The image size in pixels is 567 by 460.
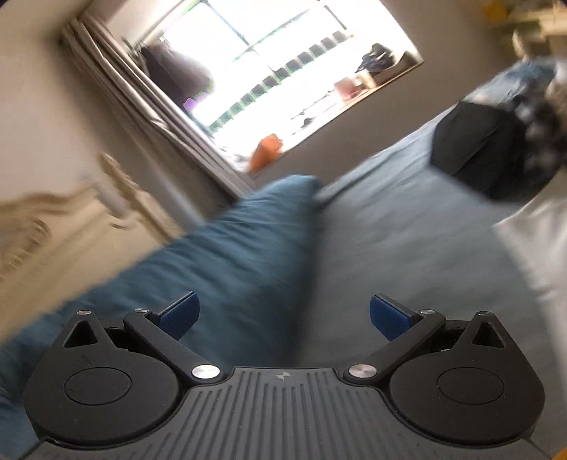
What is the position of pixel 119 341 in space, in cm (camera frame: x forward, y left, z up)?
(7.8, 6.1, -4.0)

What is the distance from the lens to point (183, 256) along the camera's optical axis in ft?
1.932

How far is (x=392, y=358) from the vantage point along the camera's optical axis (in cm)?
6.6

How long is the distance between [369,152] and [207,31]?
177.7cm

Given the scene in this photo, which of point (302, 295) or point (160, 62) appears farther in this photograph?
point (160, 62)

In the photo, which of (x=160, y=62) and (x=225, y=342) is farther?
(x=160, y=62)

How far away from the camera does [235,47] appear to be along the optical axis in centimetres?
188.6

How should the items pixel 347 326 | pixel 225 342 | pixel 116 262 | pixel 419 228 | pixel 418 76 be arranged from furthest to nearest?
pixel 418 76 → pixel 116 262 → pixel 419 228 → pixel 347 326 → pixel 225 342

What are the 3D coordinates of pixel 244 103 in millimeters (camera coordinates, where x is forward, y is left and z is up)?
(2149, 363, 1148)

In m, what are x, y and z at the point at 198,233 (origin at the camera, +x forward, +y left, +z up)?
(0.729, 0.245, 0.000)

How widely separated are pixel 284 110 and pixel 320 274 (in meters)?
1.931

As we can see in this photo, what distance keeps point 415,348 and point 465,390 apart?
2.4 centimetres

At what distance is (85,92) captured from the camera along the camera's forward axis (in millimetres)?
1184

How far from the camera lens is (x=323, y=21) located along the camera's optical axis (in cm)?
177.0

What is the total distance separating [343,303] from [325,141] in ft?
4.275

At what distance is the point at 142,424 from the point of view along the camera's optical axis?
39 mm

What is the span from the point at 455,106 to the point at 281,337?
2.249ft

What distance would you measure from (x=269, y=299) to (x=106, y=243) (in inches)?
31.60

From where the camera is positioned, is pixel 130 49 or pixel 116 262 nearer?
pixel 116 262

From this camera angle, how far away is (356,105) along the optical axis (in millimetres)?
1469

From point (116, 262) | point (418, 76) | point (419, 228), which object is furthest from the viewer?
point (418, 76)

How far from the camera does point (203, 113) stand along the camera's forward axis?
86.59 inches

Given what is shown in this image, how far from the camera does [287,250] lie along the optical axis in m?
0.600
